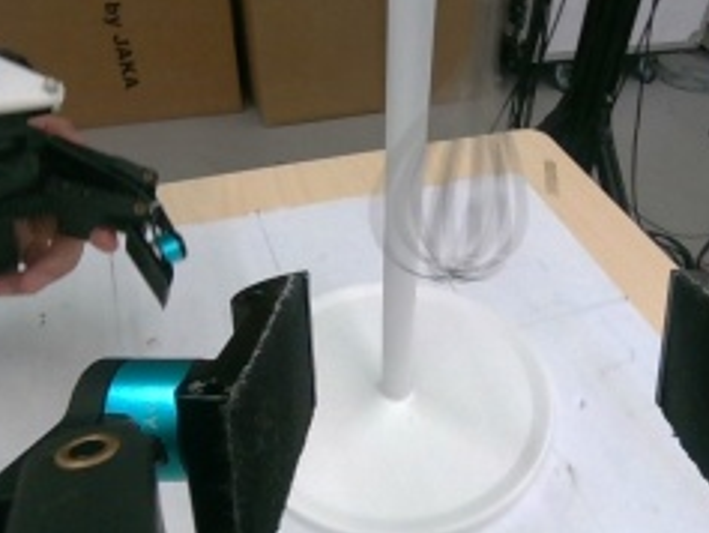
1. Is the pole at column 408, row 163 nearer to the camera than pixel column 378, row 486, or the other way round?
the pole at column 408, row 163
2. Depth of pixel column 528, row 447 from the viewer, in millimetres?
390 millimetres
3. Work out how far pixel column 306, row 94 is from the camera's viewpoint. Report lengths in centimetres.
194.6 centimetres
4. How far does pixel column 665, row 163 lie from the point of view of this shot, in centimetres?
186.7 centimetres
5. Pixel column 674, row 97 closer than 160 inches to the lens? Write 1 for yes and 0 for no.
1
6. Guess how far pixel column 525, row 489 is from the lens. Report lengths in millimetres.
370 millimetres
